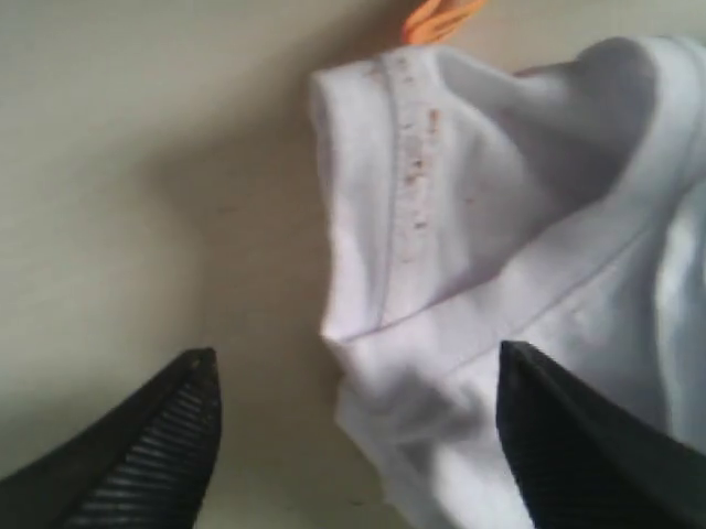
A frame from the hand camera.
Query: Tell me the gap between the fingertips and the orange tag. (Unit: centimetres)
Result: 10.7
